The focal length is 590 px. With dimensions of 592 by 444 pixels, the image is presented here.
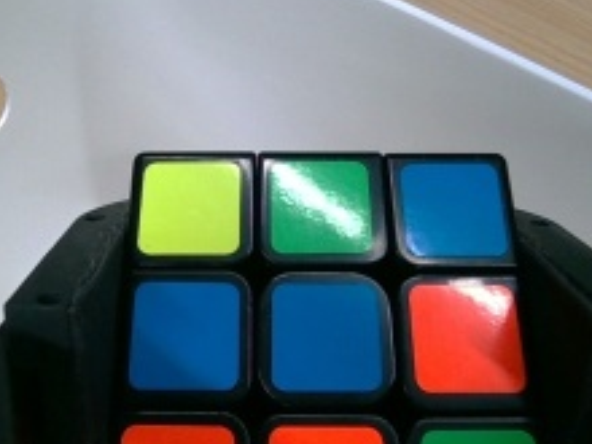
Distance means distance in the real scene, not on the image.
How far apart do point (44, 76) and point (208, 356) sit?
149 millimetres

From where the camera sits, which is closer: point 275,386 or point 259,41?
point 275,386

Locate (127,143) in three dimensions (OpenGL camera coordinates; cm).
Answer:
(-7.2, 3.3, -24.6)

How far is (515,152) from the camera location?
0.146 m

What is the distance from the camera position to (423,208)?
0.092m

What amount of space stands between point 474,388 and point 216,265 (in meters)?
0.040

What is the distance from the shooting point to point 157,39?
7.46 inches

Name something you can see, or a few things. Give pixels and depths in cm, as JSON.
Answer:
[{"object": "cube", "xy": [326, 348], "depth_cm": 8.2}]

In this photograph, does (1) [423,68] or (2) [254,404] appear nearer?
(2) [254,404]

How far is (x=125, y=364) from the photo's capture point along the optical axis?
8.1cm

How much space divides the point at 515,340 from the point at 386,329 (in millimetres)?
18

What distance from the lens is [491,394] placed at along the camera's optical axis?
8.1 centimetres

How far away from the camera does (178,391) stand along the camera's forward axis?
7.9 cm

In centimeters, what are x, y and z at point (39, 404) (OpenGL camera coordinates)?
(-3.1, -2.2, -7.0)

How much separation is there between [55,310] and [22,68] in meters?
0.144

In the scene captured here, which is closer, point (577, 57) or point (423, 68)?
point (423, 68)

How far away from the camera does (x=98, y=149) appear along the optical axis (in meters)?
0.239

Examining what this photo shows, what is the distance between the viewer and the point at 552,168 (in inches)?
5.64
